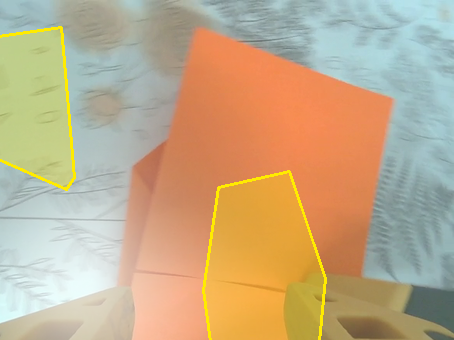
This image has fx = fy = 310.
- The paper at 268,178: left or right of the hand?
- right
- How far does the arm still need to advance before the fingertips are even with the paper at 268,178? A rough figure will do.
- roughly 0.05 m
